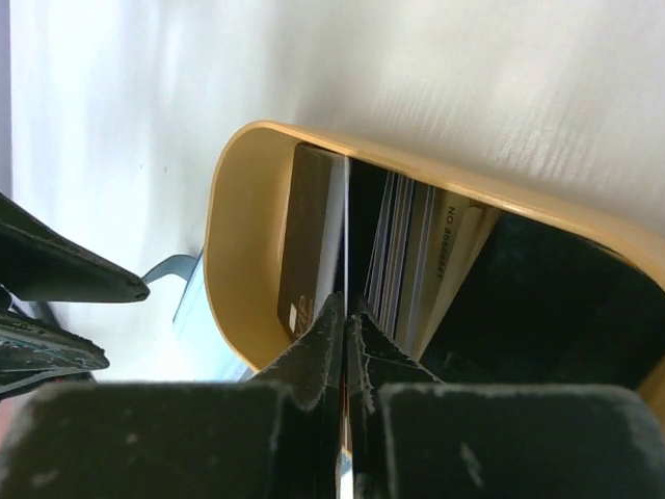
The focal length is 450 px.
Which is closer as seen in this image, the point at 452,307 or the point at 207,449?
the point at 207,449

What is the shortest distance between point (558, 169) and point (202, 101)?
0.734 feet

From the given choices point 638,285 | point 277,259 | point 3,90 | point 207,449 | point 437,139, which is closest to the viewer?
point 207,449

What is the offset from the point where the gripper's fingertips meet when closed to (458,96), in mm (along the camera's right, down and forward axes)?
(41, -72, 10)

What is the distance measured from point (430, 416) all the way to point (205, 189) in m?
0.281

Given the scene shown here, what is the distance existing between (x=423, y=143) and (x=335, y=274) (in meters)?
0.061

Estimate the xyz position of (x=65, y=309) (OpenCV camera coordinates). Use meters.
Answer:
(-0.322, 0.072, 0.553)

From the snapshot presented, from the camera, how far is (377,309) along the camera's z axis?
171 millimetres

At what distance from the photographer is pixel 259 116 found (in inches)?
9.65

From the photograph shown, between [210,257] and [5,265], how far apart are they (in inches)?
3.47

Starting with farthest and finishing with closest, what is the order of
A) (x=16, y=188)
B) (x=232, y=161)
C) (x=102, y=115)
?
(x=16, y=188) > (x=102, y=115) > (x=232, y=161)

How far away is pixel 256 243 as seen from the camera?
0.225 meters

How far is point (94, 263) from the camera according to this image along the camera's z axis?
196 millimetres

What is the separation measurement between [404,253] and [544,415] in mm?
131

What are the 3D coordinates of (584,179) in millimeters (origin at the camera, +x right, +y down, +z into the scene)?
(76, -21, 132)

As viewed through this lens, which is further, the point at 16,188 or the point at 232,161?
the point at 16,188

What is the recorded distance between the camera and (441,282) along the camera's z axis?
0.495ft

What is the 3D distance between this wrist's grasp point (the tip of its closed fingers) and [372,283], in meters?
0.024

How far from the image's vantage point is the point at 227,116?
26.8cm

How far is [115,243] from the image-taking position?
1.374 feet

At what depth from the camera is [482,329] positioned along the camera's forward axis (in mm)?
140

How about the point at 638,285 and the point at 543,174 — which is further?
the point at 543,174

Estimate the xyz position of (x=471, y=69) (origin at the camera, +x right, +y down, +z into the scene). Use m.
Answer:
(0.049, -0.063, 0.155)

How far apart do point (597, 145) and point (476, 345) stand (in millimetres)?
71

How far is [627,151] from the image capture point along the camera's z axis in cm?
12.3

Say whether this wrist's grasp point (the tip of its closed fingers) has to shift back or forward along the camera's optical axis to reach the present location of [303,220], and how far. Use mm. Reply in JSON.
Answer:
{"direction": "forward", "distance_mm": 46}

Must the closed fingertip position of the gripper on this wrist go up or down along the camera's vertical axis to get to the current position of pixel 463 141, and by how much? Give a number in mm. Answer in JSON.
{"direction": "up", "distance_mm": 56}
